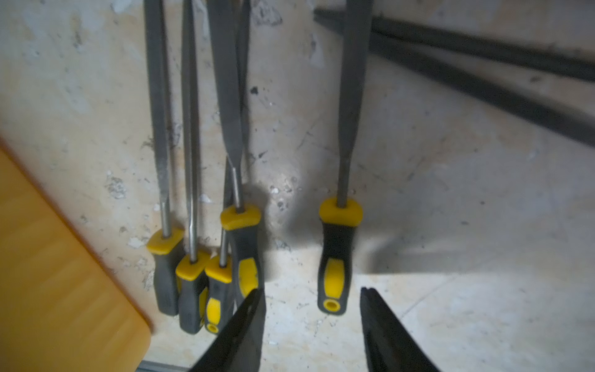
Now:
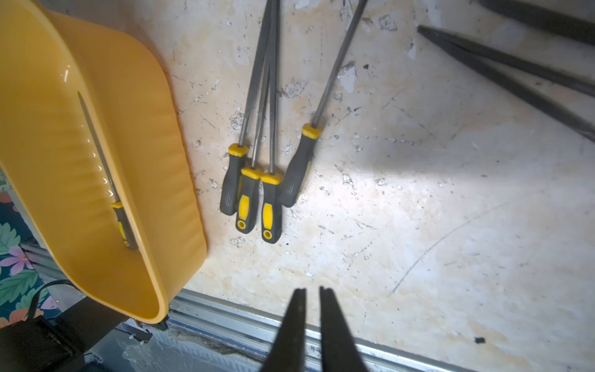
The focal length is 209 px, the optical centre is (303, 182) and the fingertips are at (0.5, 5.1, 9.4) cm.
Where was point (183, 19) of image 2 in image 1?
out of view
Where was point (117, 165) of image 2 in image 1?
out of view
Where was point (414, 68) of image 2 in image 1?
[327, 82]
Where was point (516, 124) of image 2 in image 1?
[504, 148]
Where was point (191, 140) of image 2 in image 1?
[73, 216]
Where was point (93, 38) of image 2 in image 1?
out of view
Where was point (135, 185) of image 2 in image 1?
out of view
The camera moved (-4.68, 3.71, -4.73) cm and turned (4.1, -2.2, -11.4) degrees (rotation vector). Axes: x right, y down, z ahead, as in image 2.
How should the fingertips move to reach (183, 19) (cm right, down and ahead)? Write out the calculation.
In image 1: out of view, so can't triangulate
Depth by eye ≈ 15.3 cm
Right of the camera ≈ -8.8 cm
Down from the camera ≈ -11.2 cm
Offset = (right, down, depth) - fingertips = (-8.8, -11.2, 15.3) - (0.5, 5.1, 9.4) = (-9.3, -16.3, 5.9) cm
If I closed now, would that point be between the fingertips? no
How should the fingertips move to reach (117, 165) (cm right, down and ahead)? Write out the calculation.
In image 1: out of view, so can't triangulate
Depth by eye ≈ 13.3 cm
Right of the camera = (x - centre x) × depth / focal length = (117 - 303) × 13.3 / 209 = -11.8 cm
Down from the camera = (y - centre y) × depth / focal length = (165 - 182) × 13.3 / 209 = -1.1 cm
Offset = (right, down, depth) - fingertips = (-11.8, -1.1, 13.3) - (0.5, 5.1, 9.4) = (-12.3, -6.2, 3.9) cm
If I closed now, would that point be between the fingertips? no
